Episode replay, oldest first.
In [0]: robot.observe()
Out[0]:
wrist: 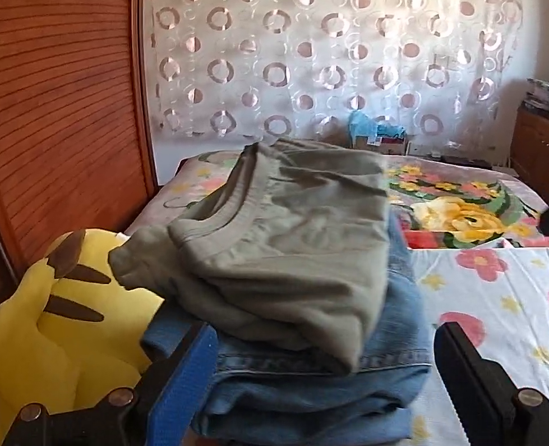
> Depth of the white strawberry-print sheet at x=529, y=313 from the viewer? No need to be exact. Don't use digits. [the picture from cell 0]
two hundred sixty-eight millimetres
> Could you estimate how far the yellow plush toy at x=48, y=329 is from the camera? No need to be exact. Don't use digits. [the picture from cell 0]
three hundred fifty-nine millimetres
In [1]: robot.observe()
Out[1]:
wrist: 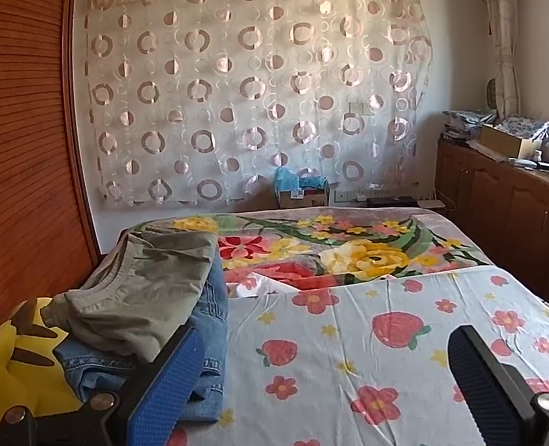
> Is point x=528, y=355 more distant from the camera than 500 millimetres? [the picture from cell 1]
no
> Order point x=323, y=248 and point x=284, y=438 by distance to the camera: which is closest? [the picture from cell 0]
point x=284, y=438
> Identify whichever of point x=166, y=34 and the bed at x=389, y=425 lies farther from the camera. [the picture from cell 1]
point x=166, y=34
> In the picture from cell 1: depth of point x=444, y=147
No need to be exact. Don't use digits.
two thousand fifty-two millimetres
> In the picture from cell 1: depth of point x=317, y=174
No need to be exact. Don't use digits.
two thousand one hundred thirty-seven millimetres
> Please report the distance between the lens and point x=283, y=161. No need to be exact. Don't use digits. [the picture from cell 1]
two thousand ninety-eight millimetres
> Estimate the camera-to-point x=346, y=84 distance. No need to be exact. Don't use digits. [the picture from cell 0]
one thousand seven hundred eighty-nine millimetres
